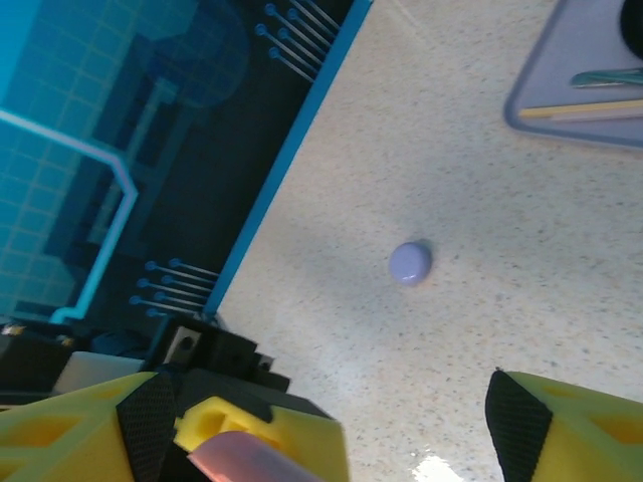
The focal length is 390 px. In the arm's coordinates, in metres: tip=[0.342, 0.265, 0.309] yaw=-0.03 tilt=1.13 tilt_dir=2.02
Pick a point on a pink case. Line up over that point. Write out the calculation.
Pink case: at (242, 465)
Spot straight below the gripper: (619, 424)
Offset right in the picture ≈ -0.025 m
Offset up in the picture ≈ -0.016 m
Picture right, in the arm's axes = (cos(yaw), sin(yaw)) = (cos(-0.03), sin(-0.03)) = (1.000, -0.030)
Picture up, in the arm's axes = (-sin(yaw), cos(yaw)) = (0.030, 1.000)
Move = offset right * picture right + offset up * picture up = -0.025 * (1.000, -0.030) + (-0.016) * (0.030, 1.000) = (-0.025, -0.015) m
Target = tip + move = (0.342, 0.265) + (-0.025, -0.015) = (0.317, 0.250) m
Distance to move = sqrt((-0.025)^2 + (-0.015)^2) = 0.029 m
Already lined up (within 0.02 m)? 0.029 >= 0.02, so no
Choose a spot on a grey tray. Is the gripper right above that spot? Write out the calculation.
Grey tray: at (563, 81)
Spot straight below the gripper: (619, 424)
Offset right in the picture ≈ 0.047 m (measured in the arm's xy plane; from this camera angle, the point appears left of the landing spot)
Offset up in the picture ≈ 0.306 m
Picture right, in the arm's axes = (cos(yaw), sin(yaw)) = (cos(-0.03), sin(-0.03)) = (1.000, -0.030)
Picture up, in the arm's axes = (-sin(yaw), cos(yaw)) = (0.030, 1.000)
Move = offset right * picture right + offset up * picture up = 0.047 * (1.000, -0.030) + 0.306 * (0.030, 1.000) = (0.056, 0.305) m
Target = tip + move = (0.342, 0.265) + (0.056, 0.305) = (0.398, 0.570) m
Distance to move = sqrt(0.056^2 + 0.305^2) = 0.310 m
Lined up (within 0.02 m)? 0.310 >= 0.02, so no
